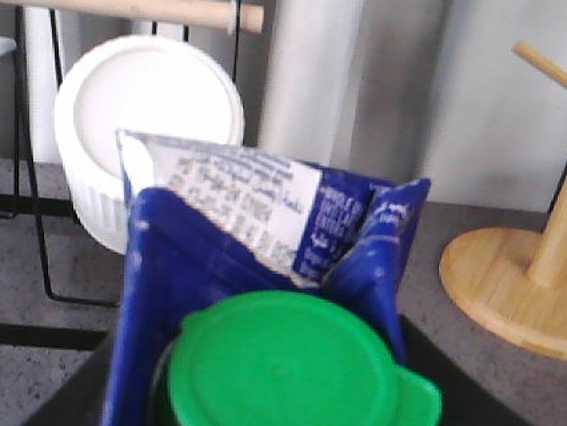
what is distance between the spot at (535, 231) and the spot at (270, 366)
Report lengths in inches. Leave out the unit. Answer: 18.9
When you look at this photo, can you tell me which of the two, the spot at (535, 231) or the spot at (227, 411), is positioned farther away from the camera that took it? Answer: spot at (535, 231)
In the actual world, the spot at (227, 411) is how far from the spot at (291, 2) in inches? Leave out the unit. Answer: 16.0
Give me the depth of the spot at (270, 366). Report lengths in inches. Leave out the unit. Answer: 3.3
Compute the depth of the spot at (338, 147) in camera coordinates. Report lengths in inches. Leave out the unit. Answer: 20.3
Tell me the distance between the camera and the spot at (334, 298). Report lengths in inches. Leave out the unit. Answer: 4.3
